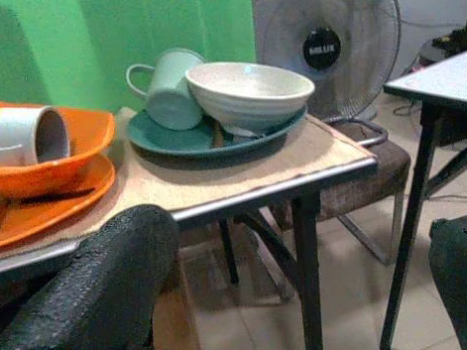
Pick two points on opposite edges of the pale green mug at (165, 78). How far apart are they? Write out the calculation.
True size ≈ 9.1 cm
Edge pixels: (165, 52), (165, 127)
Size in the image = 127 - 52 = 75 px
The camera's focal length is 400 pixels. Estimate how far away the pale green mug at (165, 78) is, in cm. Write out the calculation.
Depth = focal length × true size / size in the image = 400 × 9.1 / 75 = 48.5 cm
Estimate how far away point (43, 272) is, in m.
0.32
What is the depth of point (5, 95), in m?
0.53
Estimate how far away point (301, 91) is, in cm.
47.7
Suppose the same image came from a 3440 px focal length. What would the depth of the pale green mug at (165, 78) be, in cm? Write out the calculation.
Depth = focal length × true size / size in the image = 3440 × 9.1 / 75 = 417.4 cm
